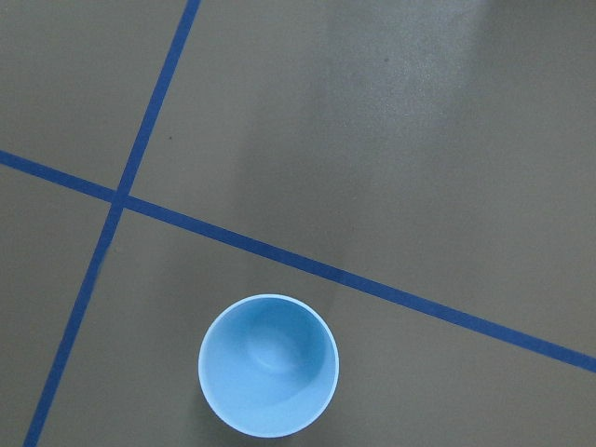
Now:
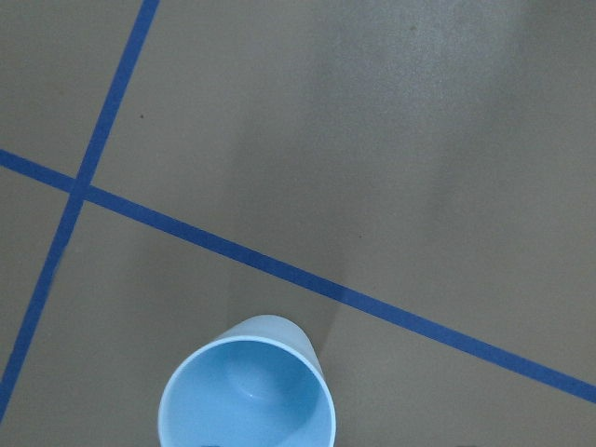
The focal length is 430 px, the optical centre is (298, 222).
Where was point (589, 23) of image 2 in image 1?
[525, 50]
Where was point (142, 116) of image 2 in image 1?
[170, 138]
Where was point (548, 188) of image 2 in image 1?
[504, 181]
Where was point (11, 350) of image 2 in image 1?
[61, 338]
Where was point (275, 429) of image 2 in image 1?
[289, 388]
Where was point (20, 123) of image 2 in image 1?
[69, 147]
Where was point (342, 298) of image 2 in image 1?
[340, 280]
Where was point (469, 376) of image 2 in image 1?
[451, 341]
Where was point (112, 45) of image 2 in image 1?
[145, 82]
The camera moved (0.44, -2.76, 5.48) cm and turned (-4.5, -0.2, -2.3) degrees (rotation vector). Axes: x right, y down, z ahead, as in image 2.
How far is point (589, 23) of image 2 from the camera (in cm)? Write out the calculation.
In image 1: (525, 50)
Lens distortion: small
Without the rotation = (525, 50) rotated by (4.5, 0.2, 2.3) degrees = (543, 19)
Shift in x = 543 − 589 = -46 px
Pixels from centre = 543 − 298 = 245 px
Depth = (focal length × move right − pixels from centre × move ahead) / shift = (430 × 0.44 − 245 × 5.48) / (-46) = (189.2 − 1342.6) / (-46) = -1153.4 / (-46) = 25.1 cm
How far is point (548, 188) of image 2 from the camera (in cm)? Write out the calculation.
In image 1: (504, 181)
Lens distortion: small
Without the rotation = (504, 181) rotated by (4.5, 0.2, 2.3) degrees = (510, 155)
Shift in x = 510 − 548 = -38 px
Pixels from centre = 510 − 298 = 212 px
Depth = (focal length × move right − pixels from centre × move ahead) / shift = (430 × 0.44 − 212 × 5.48) / (-38) = (189.2 − 1161.76) / (-38) = -972.56 / (-38) = 25.6 cm
